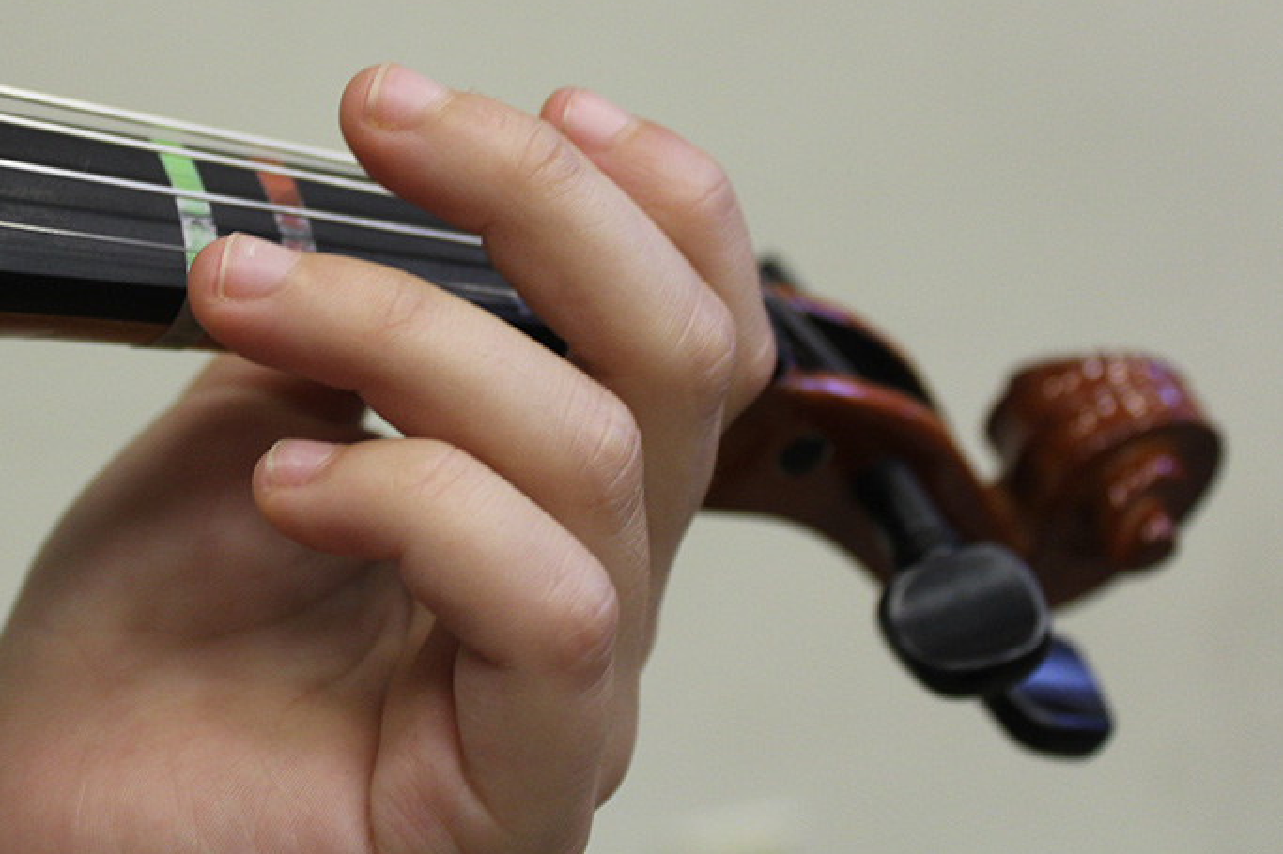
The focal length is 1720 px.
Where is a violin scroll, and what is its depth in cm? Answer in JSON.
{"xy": [960, 524], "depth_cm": 24.6}
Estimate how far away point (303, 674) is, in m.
0.197
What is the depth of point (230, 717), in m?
0.190
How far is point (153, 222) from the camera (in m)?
0.174
